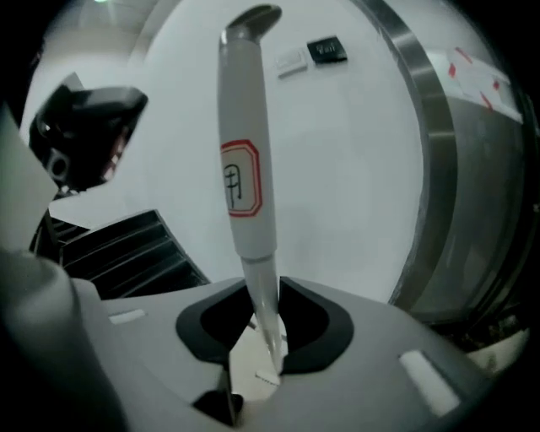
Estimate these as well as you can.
pixel (342, 142) depth estimate	23.9 centimetres
pixel (354, 254) distance from viewpoint	29.9 centimetres
Distance (pixel (287, 190), pixel (342, 142))	18.3 centimetres
camera-to-pixel (200, 163) distance	51.2 centimetres
viewer distance to pixel (326, 251)	33.9 centimetres
greater camera distance (pixel (287, 190), pixel (374, 143))	pixel (287, 190)
measured depth of pixel (159, 186)	94.2 centimetres
